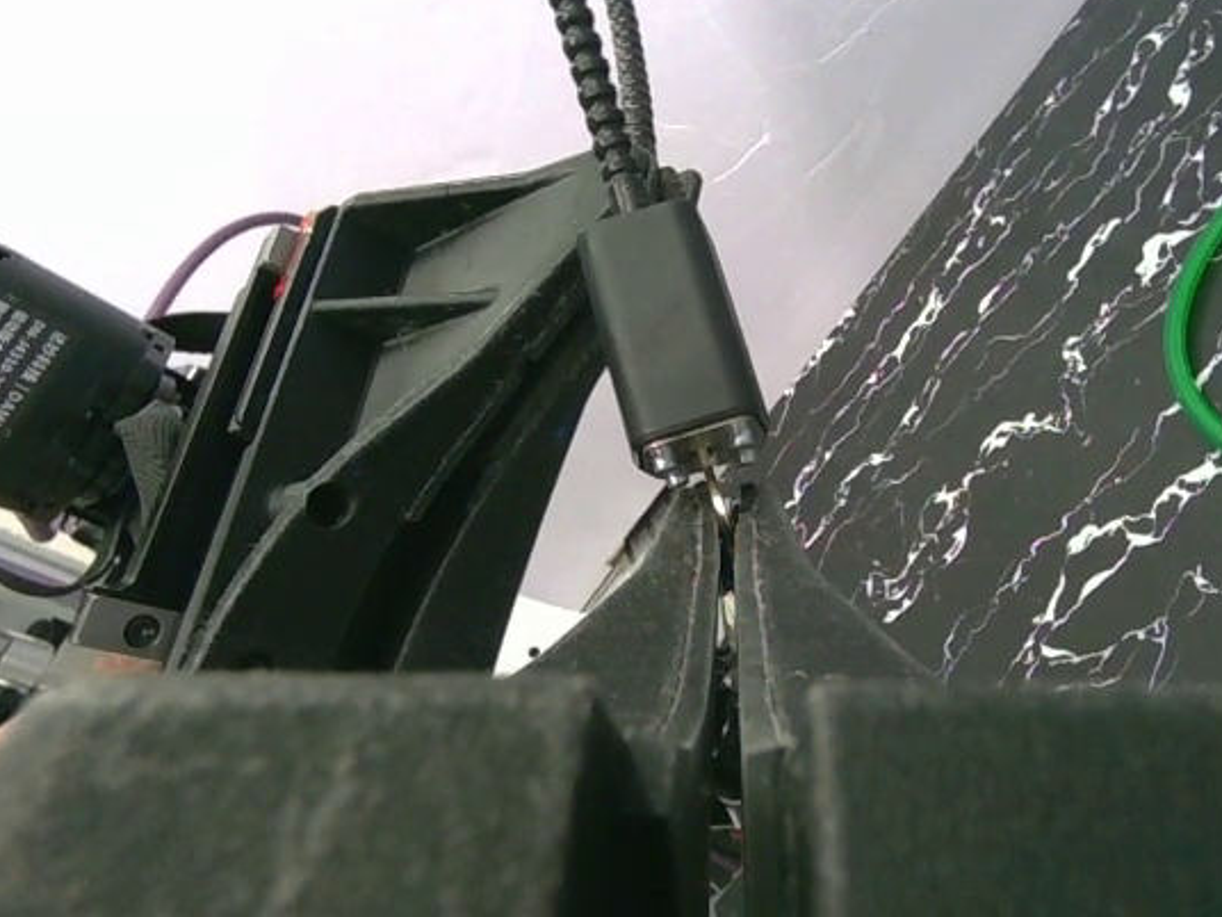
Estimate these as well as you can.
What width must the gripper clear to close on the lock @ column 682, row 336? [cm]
1.9 centimeters.
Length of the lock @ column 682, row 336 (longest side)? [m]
0.040 meters.
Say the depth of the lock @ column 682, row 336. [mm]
138 millimeters.
